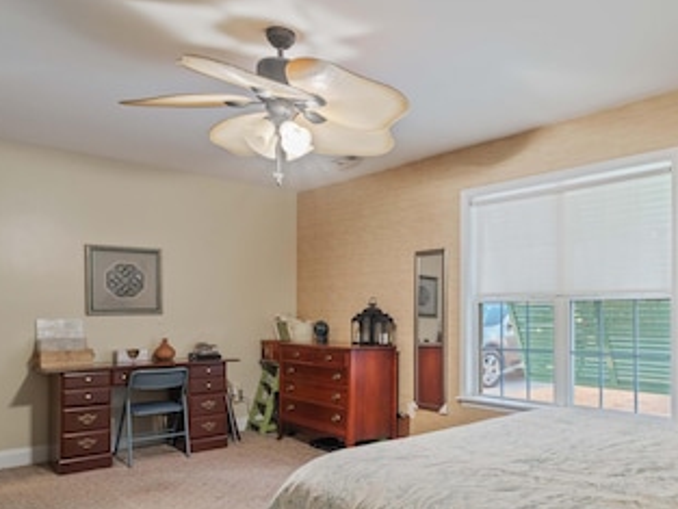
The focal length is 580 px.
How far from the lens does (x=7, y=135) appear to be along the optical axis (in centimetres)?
510

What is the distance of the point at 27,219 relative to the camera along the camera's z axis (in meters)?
5.34

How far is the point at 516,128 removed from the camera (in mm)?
4009

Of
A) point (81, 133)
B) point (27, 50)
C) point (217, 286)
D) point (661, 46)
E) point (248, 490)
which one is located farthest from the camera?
point (217, 286)

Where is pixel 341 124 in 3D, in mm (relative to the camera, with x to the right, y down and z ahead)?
(44, -598, 2852)

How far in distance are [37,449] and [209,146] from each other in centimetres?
282

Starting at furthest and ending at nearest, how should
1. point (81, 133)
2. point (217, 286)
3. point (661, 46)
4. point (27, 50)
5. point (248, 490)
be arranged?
point (217, 286) → point (81, 133) → point (248, 490) → point (27, 50) → point (661, 46)

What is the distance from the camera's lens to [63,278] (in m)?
5.45

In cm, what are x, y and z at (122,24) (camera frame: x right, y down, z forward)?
(-89, -99, 295)

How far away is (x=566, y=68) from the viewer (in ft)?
9.76

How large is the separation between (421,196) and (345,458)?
3.27 meters

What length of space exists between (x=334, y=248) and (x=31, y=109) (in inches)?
103

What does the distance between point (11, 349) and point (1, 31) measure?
2.90 m

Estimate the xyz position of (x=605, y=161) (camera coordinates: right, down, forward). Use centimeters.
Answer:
(169, -59, 346)

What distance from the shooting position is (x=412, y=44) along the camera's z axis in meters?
2.87

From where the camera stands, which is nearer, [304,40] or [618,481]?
[618,481]

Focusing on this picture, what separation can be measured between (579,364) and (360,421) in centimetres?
193

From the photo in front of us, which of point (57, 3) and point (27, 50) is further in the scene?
point (27, 50)

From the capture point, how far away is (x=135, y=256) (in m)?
5.74

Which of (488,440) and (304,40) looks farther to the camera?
(304,40)

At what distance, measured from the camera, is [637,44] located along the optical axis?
2.63 m

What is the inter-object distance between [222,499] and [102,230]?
271 centimetres

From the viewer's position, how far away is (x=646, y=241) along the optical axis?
10.7 feet
